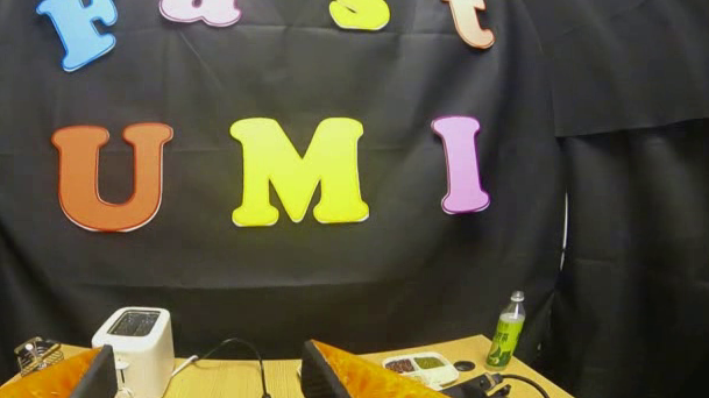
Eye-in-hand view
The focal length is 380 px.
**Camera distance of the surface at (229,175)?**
Looks like 83.5 centimeters.

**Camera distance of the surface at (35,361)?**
Looks like 41.3 centimeters.

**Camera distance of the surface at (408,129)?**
Looks like 97.5 centimeters.

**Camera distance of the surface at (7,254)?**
Looks like 60.5 centimeters.

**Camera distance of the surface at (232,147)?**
Looks like 84.1 centimeters.

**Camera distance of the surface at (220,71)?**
Looks like 83.4 centimeters.

